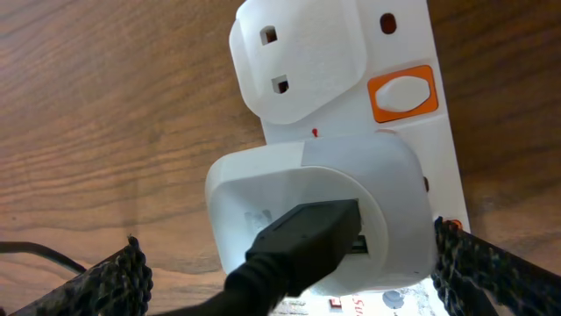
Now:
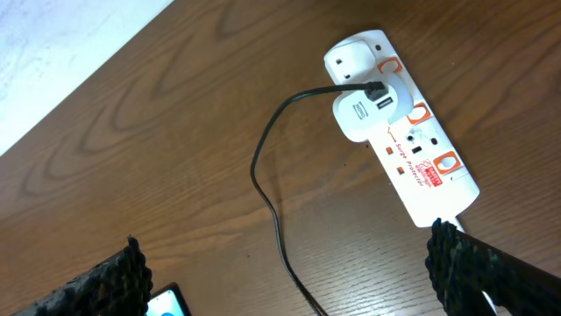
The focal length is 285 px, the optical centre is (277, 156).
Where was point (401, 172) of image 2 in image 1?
out of view
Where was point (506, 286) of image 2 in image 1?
on the gripper
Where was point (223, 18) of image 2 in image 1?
out of view
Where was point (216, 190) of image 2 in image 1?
[49, 205]
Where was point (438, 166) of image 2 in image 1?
out of view
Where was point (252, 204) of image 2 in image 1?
[98, 250]
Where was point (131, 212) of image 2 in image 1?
out of view
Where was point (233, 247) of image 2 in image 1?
hidden
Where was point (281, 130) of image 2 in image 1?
[152, 144]
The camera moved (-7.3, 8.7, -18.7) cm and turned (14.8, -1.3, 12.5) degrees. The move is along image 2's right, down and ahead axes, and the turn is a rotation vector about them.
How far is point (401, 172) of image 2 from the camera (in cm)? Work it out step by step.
Match in image 1: out of view, so can't triangulate
Estimated depth ≈ 28.4 cm
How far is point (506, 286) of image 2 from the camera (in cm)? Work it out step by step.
Match in image 1: it moves with the camera, so can't triangulate
Estimated depth ≈ 6.3 cm
